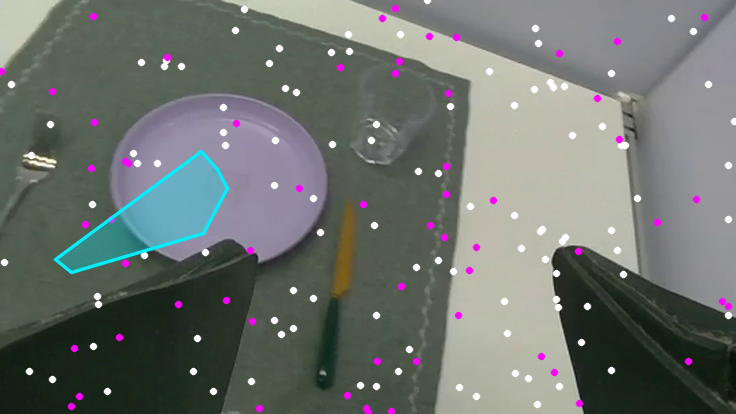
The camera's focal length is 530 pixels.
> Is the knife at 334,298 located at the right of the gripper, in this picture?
Nope.
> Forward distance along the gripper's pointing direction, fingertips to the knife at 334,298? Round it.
17cm.
